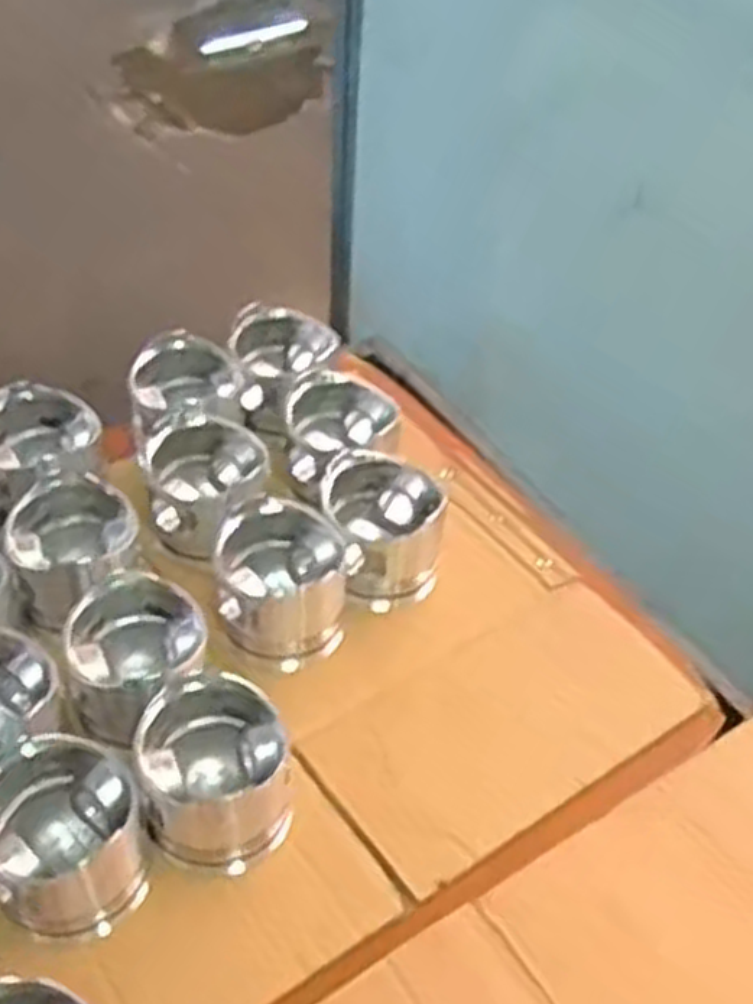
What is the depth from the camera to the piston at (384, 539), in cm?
79.7
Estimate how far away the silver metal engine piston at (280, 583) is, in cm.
75.8
